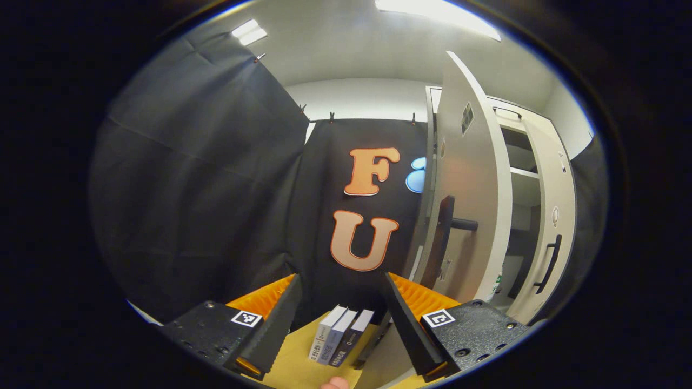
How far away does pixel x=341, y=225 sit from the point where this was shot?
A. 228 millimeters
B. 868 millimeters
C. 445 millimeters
B
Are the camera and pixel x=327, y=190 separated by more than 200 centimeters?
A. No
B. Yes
A
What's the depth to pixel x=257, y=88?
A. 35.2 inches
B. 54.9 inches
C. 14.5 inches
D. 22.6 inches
D
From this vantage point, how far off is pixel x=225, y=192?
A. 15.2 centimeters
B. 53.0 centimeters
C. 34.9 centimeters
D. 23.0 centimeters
B
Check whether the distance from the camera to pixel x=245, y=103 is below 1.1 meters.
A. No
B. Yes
B
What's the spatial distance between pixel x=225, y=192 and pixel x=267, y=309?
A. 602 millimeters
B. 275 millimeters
A
